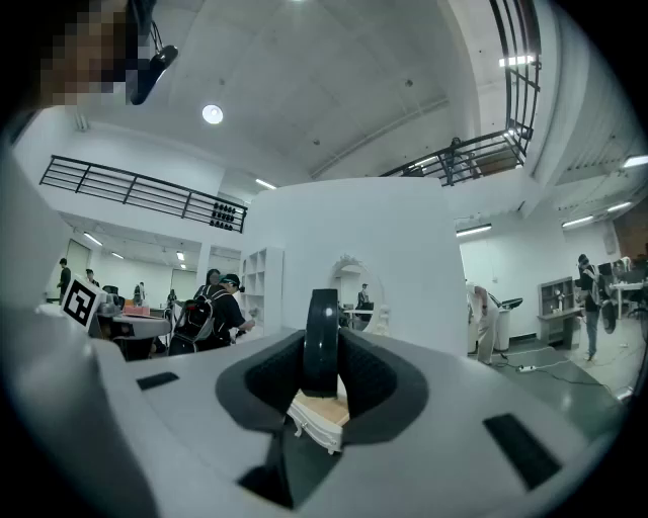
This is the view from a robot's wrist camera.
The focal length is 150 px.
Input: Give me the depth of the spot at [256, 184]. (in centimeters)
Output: 503.9 cm
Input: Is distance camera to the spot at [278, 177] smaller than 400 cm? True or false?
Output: false
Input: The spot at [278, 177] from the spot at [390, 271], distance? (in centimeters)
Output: 533.8 cm
